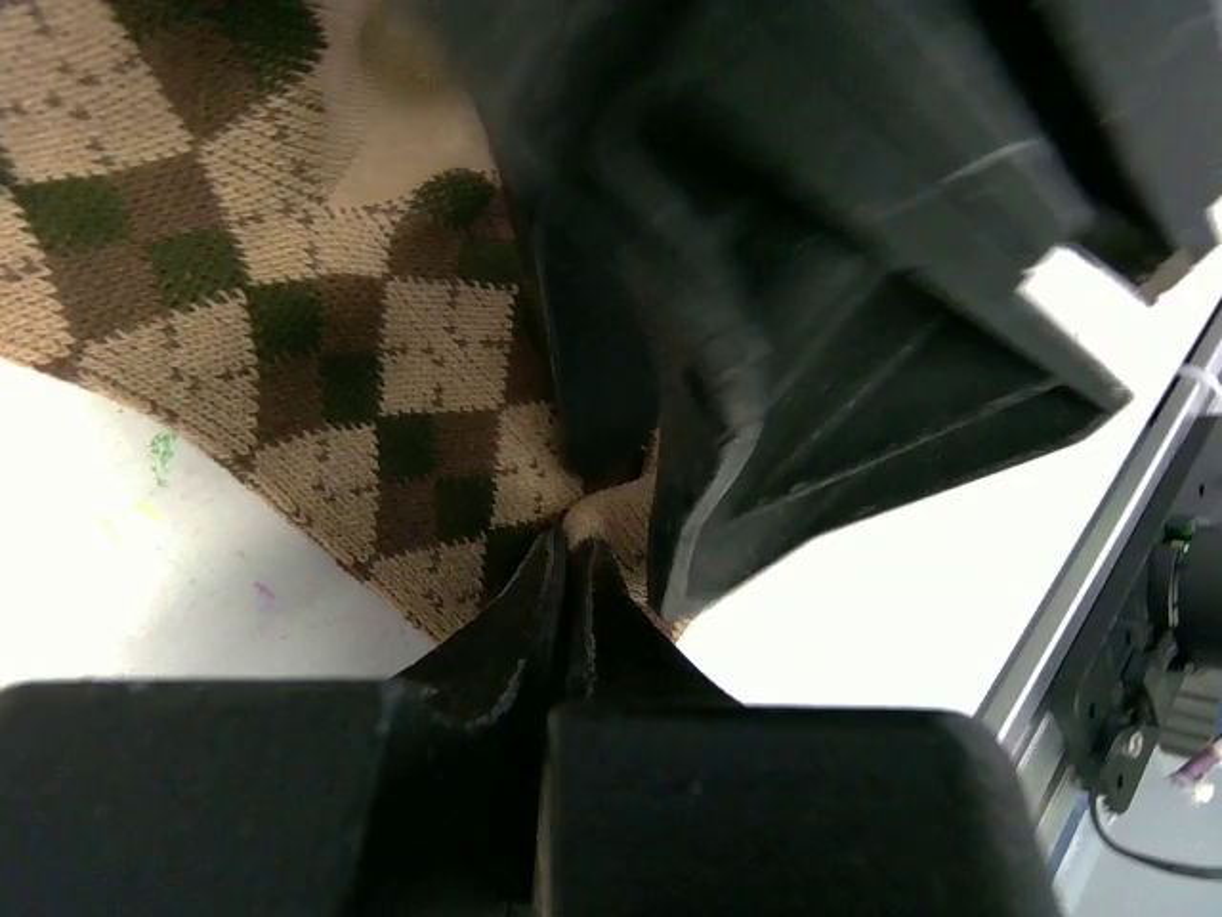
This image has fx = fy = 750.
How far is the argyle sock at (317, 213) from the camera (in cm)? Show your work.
Real size ≈ 6.7 cm
Opposite edges: (178, 428), (394, 97)
Size in the image = √((394 - 178)² + (428 - 97)²) = 395 px
Depth = focal length × real size / size in the image = 750 × 6.7 / 395 = 12.7 cm
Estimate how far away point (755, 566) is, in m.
0.129
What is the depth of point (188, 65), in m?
0.111
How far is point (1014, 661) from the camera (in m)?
0.276
